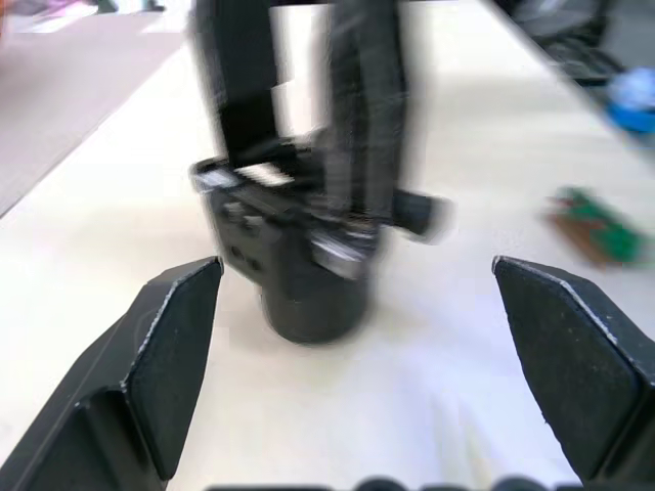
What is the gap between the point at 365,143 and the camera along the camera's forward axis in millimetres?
93

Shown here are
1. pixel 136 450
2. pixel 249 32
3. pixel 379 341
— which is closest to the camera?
pixel 136 450

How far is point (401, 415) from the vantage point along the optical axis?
146mm

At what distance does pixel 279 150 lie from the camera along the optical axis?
145 millimetres

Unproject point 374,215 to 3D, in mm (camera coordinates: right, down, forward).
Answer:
(13, -8, 112)

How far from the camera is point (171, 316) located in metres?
0.071

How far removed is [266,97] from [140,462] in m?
0.109

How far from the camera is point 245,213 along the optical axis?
0.125 m

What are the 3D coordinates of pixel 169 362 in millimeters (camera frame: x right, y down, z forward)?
(-27, 20, 69)

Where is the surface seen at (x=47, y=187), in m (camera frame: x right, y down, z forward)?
(-0.192, -0.039, 0.275)

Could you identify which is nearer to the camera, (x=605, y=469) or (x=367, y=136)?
(x=605, y=469)

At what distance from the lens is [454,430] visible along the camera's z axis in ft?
0.463

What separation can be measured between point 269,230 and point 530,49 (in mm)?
425

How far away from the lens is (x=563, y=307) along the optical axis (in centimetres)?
7.4

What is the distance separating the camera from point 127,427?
0.061 meters

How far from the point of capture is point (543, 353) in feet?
0.260

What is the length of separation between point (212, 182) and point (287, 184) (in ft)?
0.083

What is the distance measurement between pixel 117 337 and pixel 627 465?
0.081 m

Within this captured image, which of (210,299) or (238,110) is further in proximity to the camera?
(238,110)

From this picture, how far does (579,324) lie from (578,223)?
16.1 centimetres

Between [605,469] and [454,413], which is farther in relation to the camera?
[454,413]

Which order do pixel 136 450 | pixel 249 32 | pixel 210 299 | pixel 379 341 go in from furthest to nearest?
pixel 379 341
pixel 249 32
pixel 210 299
pixel 136 450
